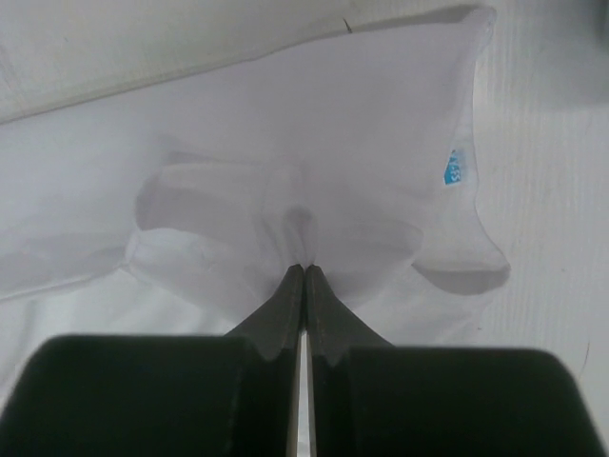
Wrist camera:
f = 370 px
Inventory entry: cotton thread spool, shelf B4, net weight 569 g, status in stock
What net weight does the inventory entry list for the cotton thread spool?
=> The listed net weight is 569 g.
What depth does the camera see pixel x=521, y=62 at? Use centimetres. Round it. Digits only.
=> 21
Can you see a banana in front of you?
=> No, there is no banana in view.
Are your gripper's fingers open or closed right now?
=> Closed, or nearly so
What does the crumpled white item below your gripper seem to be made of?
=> It seems to be made of thin, soft fabric.
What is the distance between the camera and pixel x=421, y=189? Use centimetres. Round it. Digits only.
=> 25
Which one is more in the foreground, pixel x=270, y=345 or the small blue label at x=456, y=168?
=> pixel x=270, y=345
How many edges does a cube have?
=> Twelve edges
